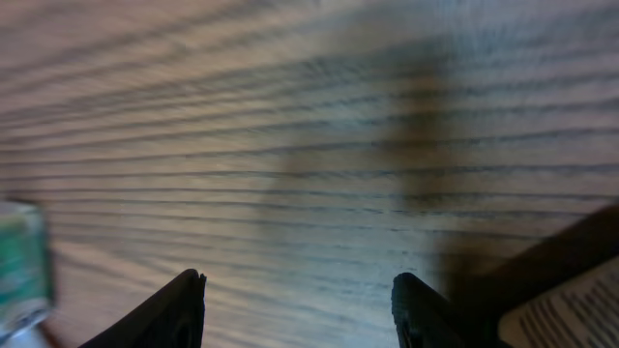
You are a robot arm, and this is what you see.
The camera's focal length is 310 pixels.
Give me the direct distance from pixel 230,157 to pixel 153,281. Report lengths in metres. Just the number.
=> 0.086
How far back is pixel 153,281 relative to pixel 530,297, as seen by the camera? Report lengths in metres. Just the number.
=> 0.050
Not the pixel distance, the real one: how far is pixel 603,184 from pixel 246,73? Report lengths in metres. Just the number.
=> 0.124
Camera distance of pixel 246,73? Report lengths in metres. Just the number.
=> 0.118
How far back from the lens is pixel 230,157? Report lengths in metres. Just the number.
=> 0.130
